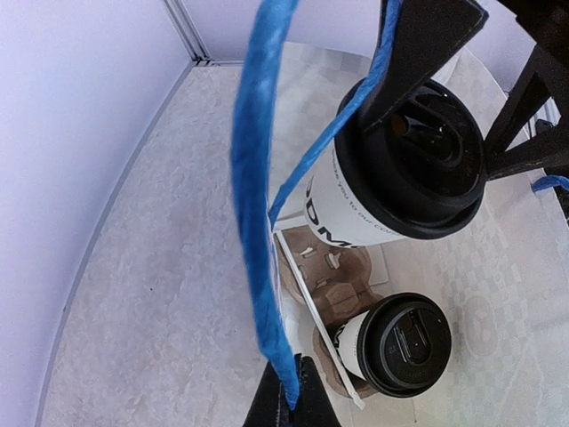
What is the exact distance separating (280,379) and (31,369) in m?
0.630

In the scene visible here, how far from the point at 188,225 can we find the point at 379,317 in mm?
340

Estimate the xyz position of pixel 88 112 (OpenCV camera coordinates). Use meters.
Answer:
(-0.355, -0.183, 0.469)

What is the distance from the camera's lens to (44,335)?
43.7cm

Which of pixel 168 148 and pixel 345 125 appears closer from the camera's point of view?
pixel 345 125

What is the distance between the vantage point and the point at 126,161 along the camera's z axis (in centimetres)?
58.4

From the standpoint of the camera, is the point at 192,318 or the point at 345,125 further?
the point at 192,318

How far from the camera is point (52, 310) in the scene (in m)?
0.453

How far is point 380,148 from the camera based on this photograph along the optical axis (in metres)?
0.122

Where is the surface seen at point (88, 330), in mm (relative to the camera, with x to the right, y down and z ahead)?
(-336, 198, 439)

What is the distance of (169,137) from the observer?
1.869 ft

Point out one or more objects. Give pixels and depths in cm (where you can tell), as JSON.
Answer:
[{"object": "seated cup", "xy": [396, 342]}, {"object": "brown carrier", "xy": [324, 276], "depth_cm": 38.1}, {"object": "lifted cup", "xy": [342, 209], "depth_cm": 15.7}]

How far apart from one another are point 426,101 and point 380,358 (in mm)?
180

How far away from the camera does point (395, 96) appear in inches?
3.88

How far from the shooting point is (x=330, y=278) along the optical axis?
37.7cm

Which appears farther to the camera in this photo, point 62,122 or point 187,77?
point 187,77

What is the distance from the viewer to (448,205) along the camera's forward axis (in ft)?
0.391

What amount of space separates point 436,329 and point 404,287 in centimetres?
13.9
